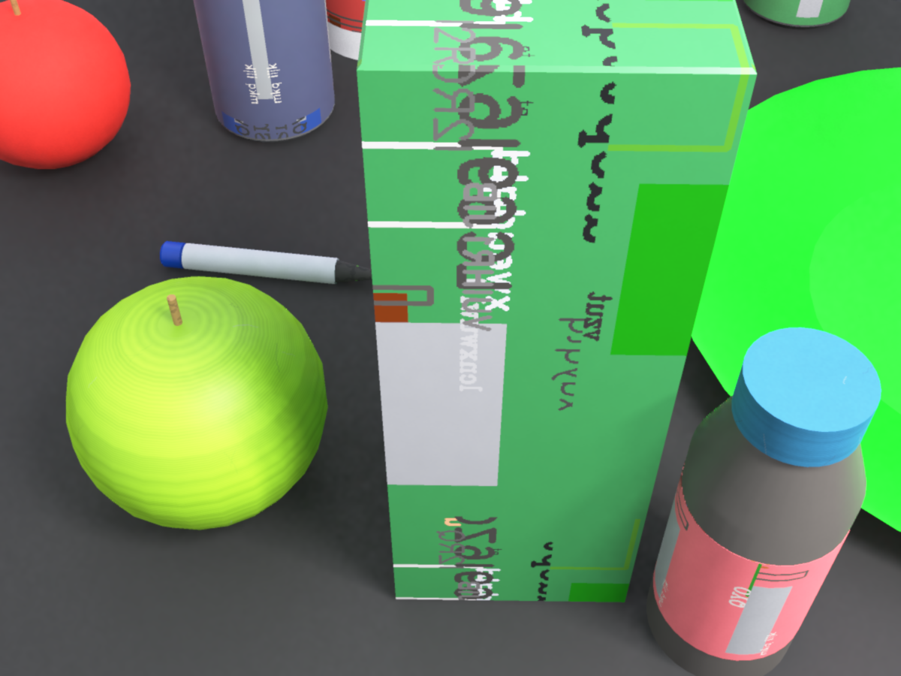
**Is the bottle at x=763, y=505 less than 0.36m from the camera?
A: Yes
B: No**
A: Yes

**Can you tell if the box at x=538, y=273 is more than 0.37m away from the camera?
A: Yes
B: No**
B: No

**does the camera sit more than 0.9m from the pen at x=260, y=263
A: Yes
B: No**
B: No

